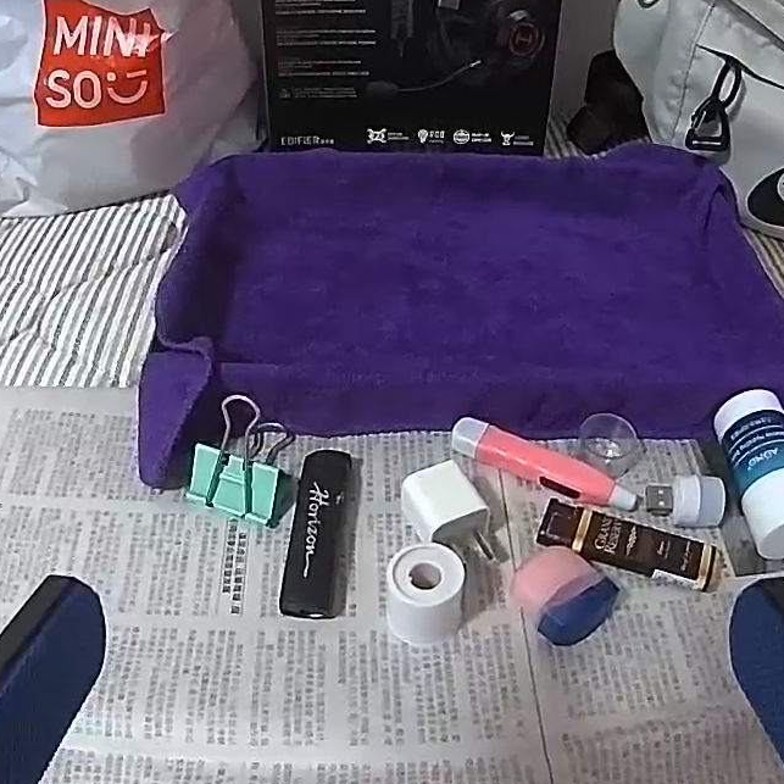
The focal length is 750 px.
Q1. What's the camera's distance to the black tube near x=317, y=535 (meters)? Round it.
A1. Roughly 0.30 meters.

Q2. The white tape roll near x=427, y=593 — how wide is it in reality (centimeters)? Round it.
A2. roughly 3 centimeters

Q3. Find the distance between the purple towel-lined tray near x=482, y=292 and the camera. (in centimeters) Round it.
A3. Roughly 43 centimeters.

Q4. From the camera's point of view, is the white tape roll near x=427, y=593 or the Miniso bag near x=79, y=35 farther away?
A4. The Miniso bag is further away.

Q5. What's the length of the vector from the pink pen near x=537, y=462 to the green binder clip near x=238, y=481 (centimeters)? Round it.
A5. Around 13 centimeters, point to point.

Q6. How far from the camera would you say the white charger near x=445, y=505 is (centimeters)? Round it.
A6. About 30 centimeters.

